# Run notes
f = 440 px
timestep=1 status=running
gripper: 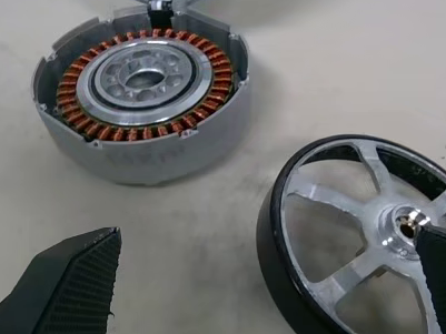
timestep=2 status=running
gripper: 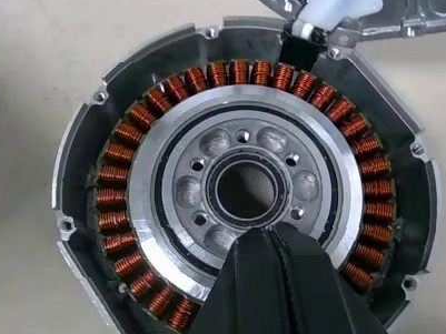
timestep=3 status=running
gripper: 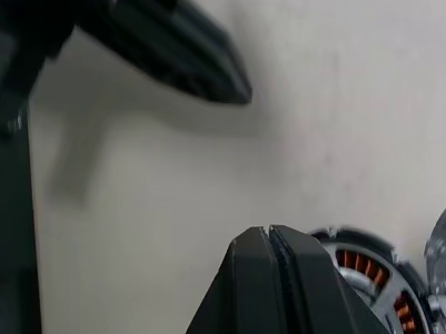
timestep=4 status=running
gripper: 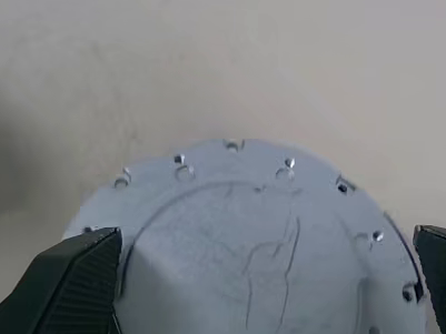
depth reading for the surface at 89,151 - 18.1 cm
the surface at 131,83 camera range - 20.6 cm
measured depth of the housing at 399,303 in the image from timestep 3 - 18.8 cm
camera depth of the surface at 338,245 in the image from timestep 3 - 18.5 cm
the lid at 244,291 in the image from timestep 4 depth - 9.2 cm
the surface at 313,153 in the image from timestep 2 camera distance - 11.3 cm
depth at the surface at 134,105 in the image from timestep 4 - 19.8 cm
